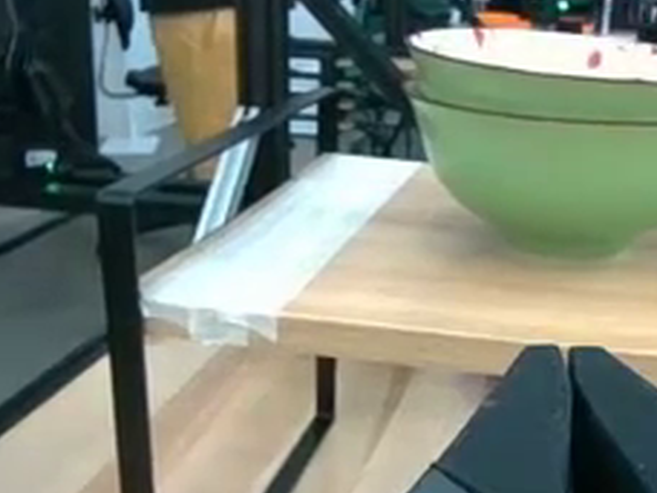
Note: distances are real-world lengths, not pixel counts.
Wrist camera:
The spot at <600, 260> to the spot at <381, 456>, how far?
My estimate is 19.6 cm.
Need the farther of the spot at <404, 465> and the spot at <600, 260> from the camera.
That would be the spot at <404, 465>.
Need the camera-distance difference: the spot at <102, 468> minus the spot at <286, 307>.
That's about 19.3 cm.
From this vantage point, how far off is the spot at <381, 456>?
About 47.4 cm.
